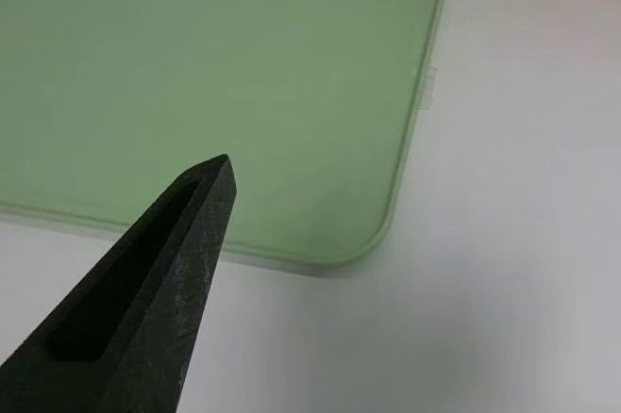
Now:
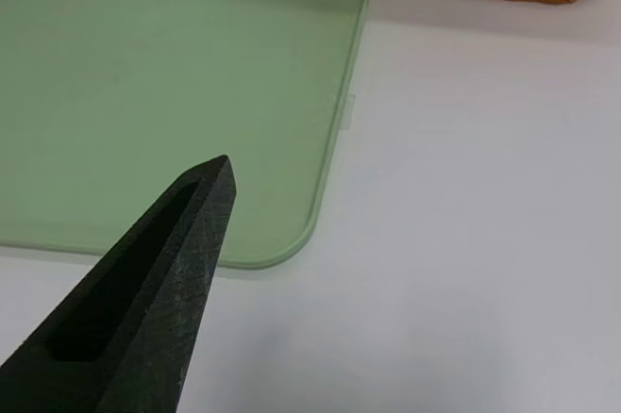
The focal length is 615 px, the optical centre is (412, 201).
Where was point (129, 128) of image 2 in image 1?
[201, 100]
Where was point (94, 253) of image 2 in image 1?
hidden
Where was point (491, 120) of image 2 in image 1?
[588, 103]
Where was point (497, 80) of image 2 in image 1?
[598, 53]
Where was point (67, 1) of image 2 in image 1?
out of view
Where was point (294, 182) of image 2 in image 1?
[370, 170]
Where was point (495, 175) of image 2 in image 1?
[588, 171]
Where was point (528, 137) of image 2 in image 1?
out of view
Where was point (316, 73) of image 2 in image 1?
[395, 39]
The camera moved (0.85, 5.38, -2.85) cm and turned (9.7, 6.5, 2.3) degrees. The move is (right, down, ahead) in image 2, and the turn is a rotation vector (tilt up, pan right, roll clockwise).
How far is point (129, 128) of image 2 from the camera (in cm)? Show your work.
Match in image 1: (201, 100)
Lens distortion: small
With the camera's turn undone = (201, 100) rotated by (-9.7, -6.5, -2.3) degrees = (121, 213)
Shift in y = 213 − 128 = 85 px
Pixels from centre = 213 − 201 = 12 px
Depth = (focal length × move down − pixels from centre × move ahead) / shift = (615 × 5.38 − 12 × (-2.85)) / 85 = (3308.7 − (-34.2)) / 85 = 3342.9 / 85 = 39.3 cm
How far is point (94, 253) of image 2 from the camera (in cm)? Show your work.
Match in image 1: hidden, so can't triangulate
Depth by eye ≈ 34.5 cm
